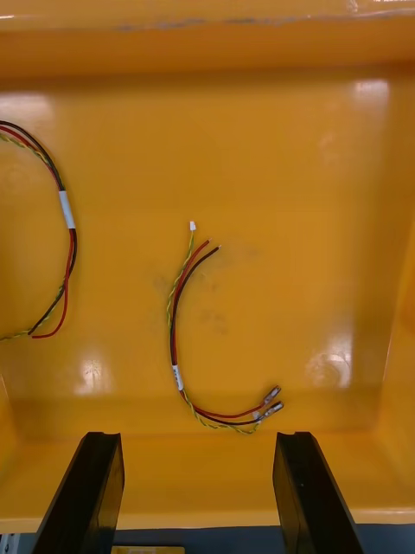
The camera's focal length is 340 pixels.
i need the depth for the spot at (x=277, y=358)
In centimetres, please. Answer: I'd say 26.0cm.
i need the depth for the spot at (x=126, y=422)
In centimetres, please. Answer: I'd say 28.2cm.
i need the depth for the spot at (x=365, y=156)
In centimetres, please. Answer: I'd say 20.8cm.
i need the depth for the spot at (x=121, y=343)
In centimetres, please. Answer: I'd say 25.4cm.
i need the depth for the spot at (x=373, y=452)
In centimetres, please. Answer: I'd say 26.7cm.
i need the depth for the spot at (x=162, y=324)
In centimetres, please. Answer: I'd say 24.9cm.
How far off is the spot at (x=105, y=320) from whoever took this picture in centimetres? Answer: About 24.7cm from the camera.
